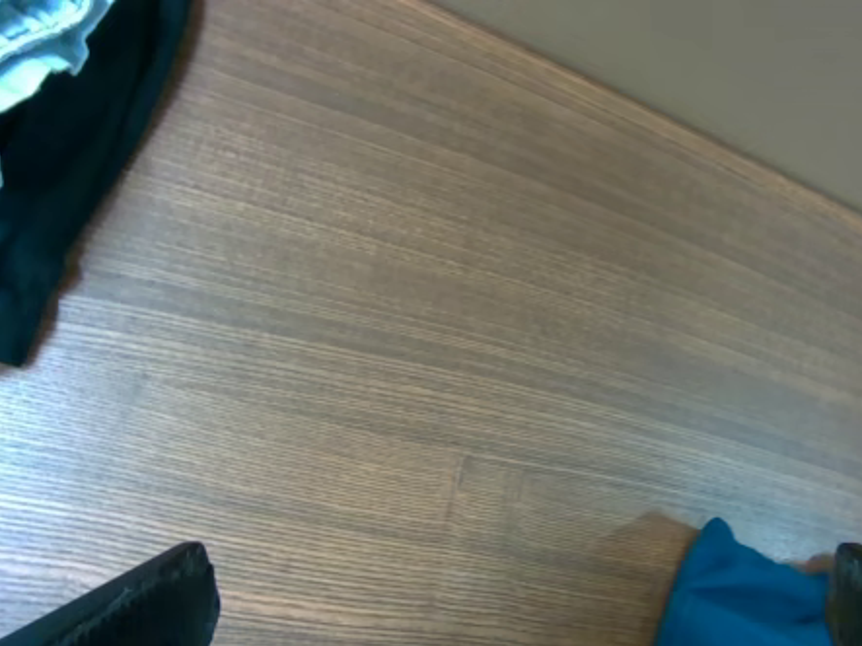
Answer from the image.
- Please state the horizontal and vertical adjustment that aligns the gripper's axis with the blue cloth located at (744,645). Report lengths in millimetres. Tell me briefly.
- Just 130 mm right and 250 mm down.
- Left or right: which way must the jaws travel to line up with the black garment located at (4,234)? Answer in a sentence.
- For the black garment located at (4,234), it's left.
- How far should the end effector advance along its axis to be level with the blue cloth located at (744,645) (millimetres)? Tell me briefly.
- 189 mm more.
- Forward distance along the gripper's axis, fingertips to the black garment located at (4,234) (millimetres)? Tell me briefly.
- 187 mm more.
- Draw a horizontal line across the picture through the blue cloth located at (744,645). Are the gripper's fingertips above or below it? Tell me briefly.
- The gripper's fingertips appear above the blue cloth located at (744,645) in the picture.
